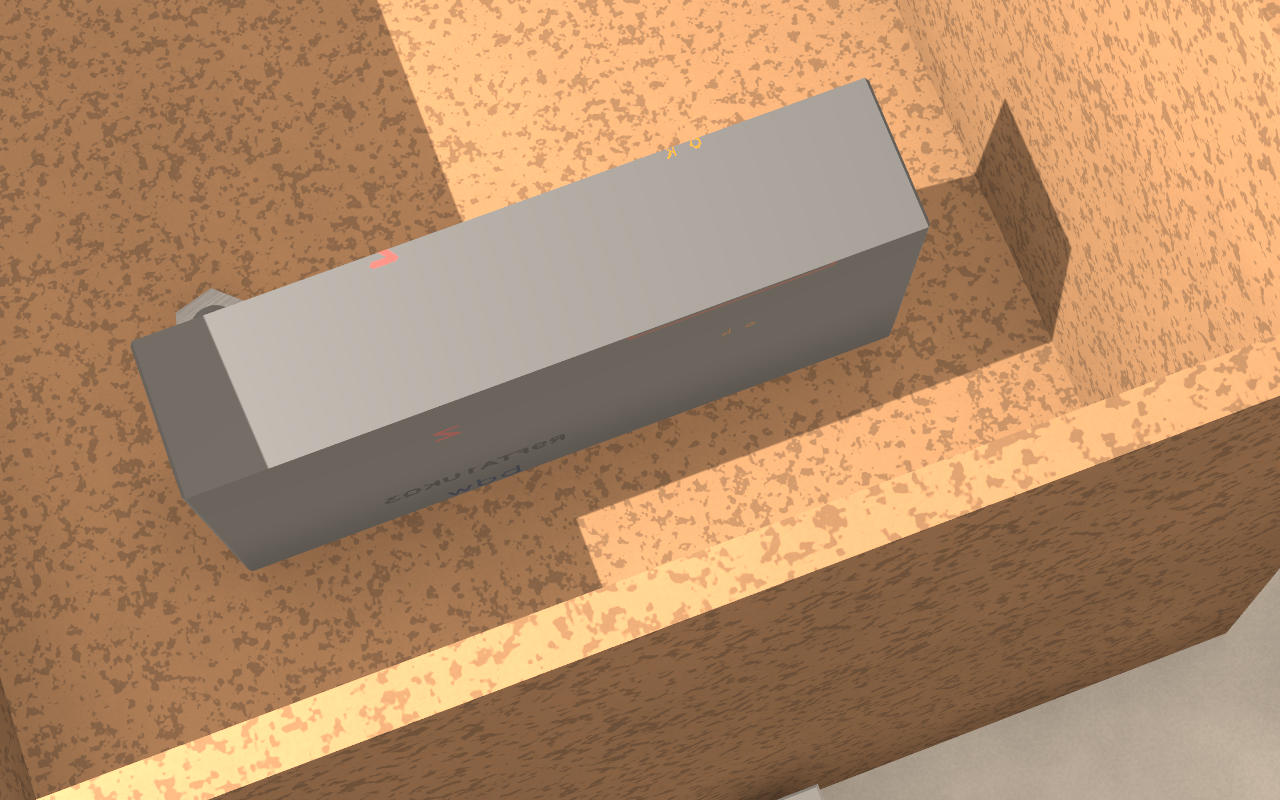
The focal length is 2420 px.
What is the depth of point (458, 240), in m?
0.538
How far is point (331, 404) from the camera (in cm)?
53.0
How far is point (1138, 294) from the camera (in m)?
0.539
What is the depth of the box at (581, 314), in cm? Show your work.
Physical span ≈ 17.6 cm
Edge pixels: (170, 463), (917, 194)
Apparent span = √((917 - 170)² + (463 - 194)²) = 794 px
Distance from the camera = focal length × physical span / apparent span = 2420 × 17.6 / 794 = 53.6 cm
